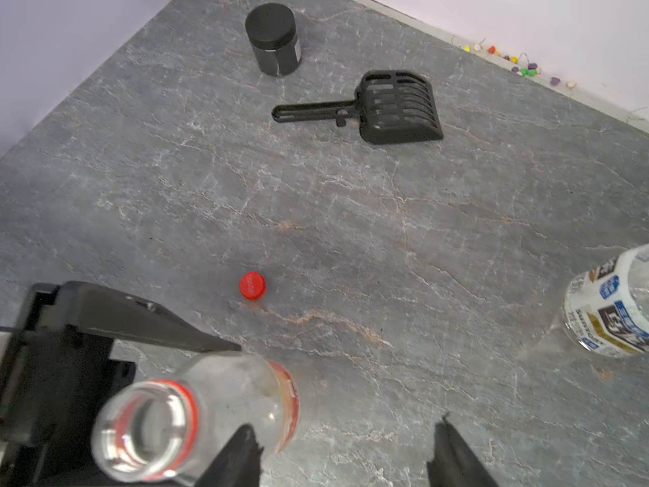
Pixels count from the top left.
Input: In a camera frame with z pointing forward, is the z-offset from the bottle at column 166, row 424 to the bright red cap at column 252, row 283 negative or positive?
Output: Positive
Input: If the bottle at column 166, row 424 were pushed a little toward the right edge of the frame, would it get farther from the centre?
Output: No
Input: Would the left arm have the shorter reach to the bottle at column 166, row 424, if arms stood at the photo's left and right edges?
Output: Yes
